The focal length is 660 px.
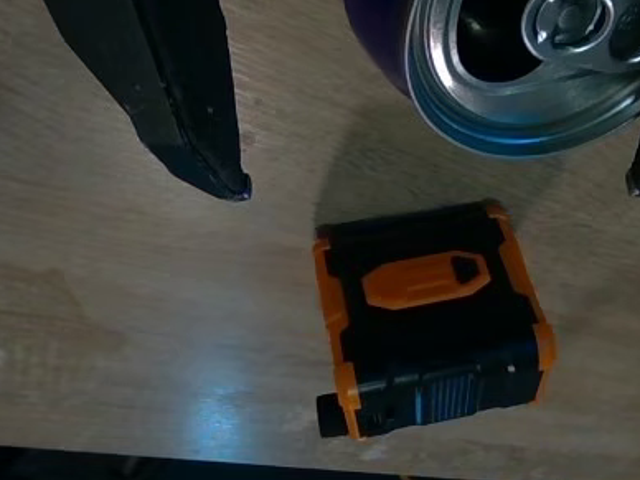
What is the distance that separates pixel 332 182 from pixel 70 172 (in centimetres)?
9.7

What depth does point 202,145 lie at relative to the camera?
0.298ft

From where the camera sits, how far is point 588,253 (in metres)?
0.317

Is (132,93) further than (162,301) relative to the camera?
No

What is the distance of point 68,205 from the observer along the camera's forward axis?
26.2 cm

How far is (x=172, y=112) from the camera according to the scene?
3.23 inches

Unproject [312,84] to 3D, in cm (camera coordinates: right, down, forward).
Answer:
(-0.2, -5.2, 22.6)

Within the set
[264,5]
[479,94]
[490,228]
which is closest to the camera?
[479,94]

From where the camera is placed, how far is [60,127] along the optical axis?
0.233 metres

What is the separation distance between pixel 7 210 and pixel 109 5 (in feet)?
0.707

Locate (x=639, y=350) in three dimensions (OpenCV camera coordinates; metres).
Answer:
(0.205, 0.071, 0.402)

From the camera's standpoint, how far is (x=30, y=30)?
206 mm

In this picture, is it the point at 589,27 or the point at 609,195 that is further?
the point at 609,195

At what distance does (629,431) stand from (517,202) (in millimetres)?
330

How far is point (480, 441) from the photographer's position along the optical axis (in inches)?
19.04

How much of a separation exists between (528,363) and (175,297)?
164 mm

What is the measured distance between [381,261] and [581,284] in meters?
0.135

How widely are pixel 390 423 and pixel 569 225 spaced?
12.7cm

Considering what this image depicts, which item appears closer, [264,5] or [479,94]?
[479,94]

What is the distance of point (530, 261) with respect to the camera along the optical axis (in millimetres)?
317

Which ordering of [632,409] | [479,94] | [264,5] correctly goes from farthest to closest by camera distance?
1. [632,409]
2. [264,5]
3. [479,94]

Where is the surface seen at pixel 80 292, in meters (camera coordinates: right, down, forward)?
(-0.108, 0.024, 0.305)

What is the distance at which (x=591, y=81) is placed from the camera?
115 mm
